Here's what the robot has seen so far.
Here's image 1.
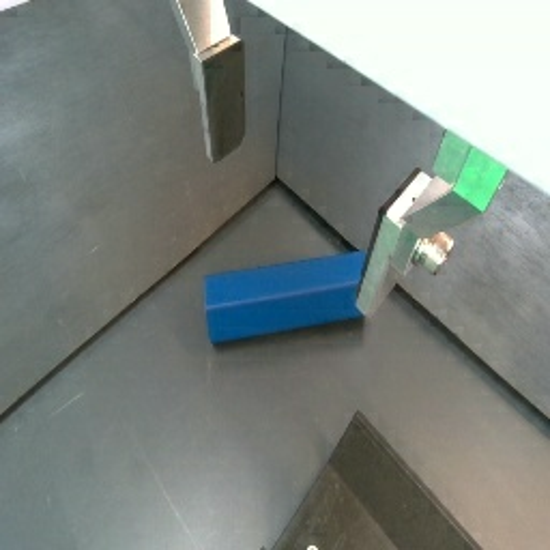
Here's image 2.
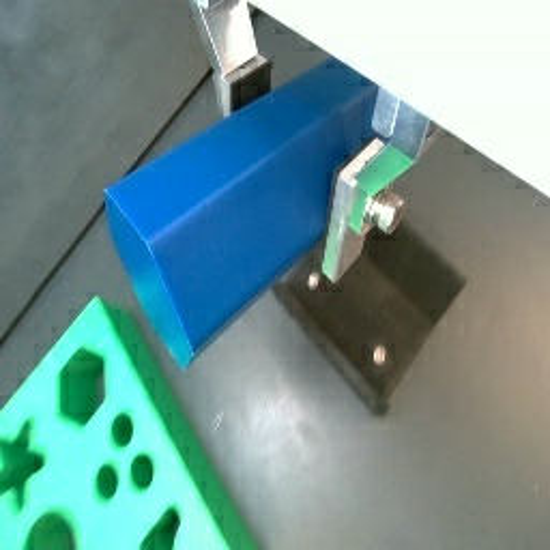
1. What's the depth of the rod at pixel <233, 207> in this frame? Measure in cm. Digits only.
10.1
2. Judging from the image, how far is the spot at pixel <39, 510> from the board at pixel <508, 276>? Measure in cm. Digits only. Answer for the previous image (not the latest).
40.5
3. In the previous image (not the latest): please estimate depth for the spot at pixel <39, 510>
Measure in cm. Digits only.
25.1
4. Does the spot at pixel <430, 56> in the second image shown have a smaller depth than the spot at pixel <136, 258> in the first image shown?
yes
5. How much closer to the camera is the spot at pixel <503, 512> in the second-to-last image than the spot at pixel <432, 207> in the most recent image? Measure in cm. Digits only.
6.3
